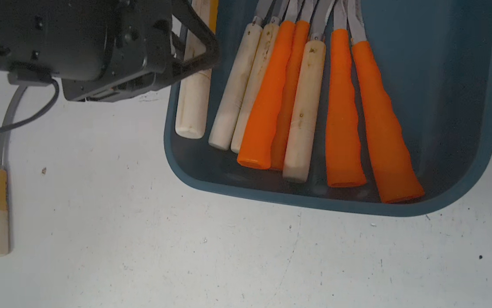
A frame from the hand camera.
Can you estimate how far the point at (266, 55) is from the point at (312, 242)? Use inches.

About 6.9 inches, straight-line.

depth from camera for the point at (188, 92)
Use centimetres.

About 24.2 centimetres from the camera.

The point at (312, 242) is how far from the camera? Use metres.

About 0.285 metres from the camera.

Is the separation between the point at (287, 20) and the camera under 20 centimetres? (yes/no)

no

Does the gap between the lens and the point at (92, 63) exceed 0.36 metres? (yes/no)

no

